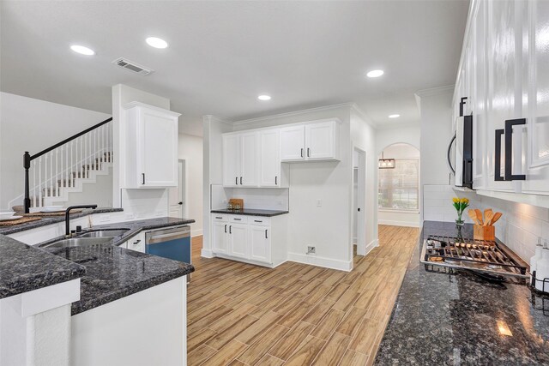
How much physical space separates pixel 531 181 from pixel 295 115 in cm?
426

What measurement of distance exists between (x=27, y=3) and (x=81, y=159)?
146 inches

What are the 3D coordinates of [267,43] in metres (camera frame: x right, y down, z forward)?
(-0.06, -1.23, 2.35)

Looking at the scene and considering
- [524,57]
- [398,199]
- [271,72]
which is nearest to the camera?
[524,57]

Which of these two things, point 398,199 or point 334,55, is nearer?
point 334,55

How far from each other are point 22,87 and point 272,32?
3414 millimetres

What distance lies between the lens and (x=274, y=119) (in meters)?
4.92

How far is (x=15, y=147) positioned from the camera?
4625 millimetres

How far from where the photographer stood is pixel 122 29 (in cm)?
214

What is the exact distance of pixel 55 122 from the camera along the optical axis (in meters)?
5.15

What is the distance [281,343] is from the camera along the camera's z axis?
234 centimetres

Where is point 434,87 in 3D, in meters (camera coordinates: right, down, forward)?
(2.00, -1.19, 3.34)

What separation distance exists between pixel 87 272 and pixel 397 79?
342 cm

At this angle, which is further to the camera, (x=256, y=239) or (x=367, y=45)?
(x=256, y=239)

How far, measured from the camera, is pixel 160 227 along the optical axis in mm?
3160

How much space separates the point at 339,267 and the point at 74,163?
16.5 feet

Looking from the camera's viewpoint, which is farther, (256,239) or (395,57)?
(256,239)

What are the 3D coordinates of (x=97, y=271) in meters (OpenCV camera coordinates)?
(-0.91, 0.46, 1.38)

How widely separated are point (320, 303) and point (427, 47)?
283cm

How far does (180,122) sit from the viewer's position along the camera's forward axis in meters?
5.42

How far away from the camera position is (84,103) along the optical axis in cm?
411

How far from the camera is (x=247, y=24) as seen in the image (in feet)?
6.82

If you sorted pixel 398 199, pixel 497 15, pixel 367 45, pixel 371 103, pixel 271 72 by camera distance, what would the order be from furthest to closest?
pixel 398 199 > pixel 371 103 > pixel 271 72 > pixel 367 45 > pixel 497 15
